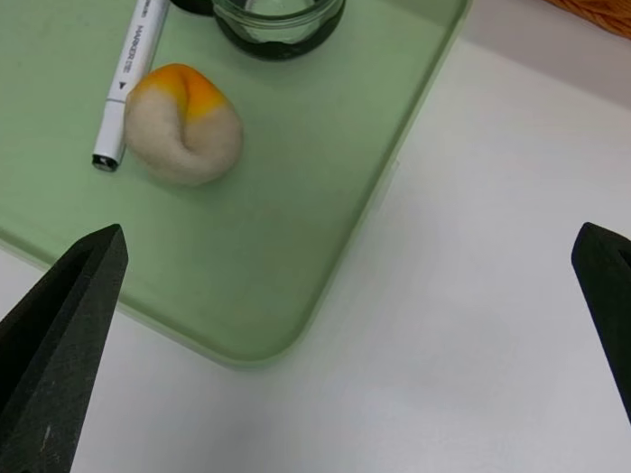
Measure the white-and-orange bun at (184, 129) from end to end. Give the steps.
True span ≈ 6.0 cm
Endpoints: (138, 84), (226, 171)
Apparent span = √((226 - 138)² + (171 - 84)²) = 124 px
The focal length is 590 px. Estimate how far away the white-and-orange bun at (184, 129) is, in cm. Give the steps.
Depth = focal length · true span / apparent span = 590 · 6.0 / 124 = 28.5 cm
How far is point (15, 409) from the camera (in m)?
0.072
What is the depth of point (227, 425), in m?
0.303
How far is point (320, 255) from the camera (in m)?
0.317
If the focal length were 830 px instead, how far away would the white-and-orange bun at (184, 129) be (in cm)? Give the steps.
Depth = focal length · true span / apparent span = 830 · 6.0 / 124 = 40.2 cm
